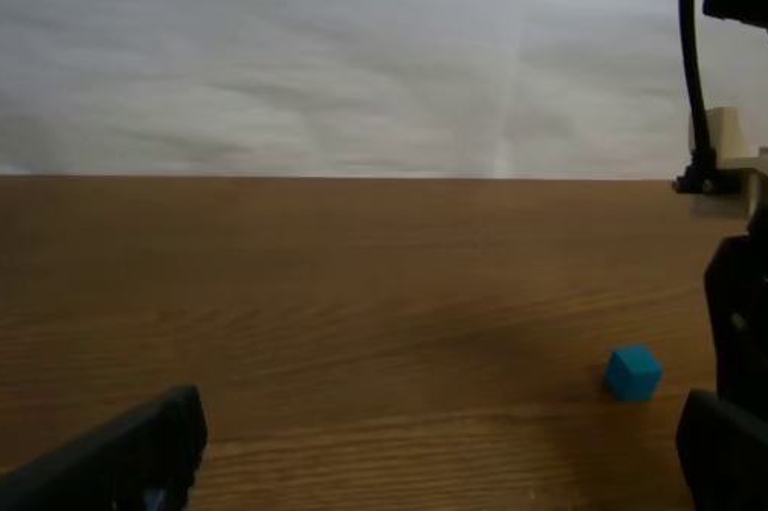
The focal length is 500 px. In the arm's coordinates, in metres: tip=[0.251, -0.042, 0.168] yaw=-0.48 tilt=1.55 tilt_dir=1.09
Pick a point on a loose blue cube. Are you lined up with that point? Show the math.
Loose blue cube: at (634, 372)
Where the gripper would land if it went straight down: below the image
Offset right in the image ≈ 0.141 m
Offset up in the image ≈ 0.195 m
Image right, in the arm's axes = (cos(yaw), sin(yaw)) = (cos(-0.48), sin(-0.48)) = (0.887, -0.462)
Image up, in the arm's axes = (-sin(yaw), cos(yaw)) = (0.462, 0.887)
Move = offset right · image right + offset up · image up = 0.141 · (0.887, -0.462) + 0.195 · (0.462, 0.887) = (0.215, 0.108) m
New position = tip + move = (0.251, -0.042) + (0.215, 0.108) = (0.466, 0.066) m
Length of the move = √(0.215² + 0.108²) = 0.241 m
Lined up (within 0.02 m)? 0.241 ≥ 0.02, so no
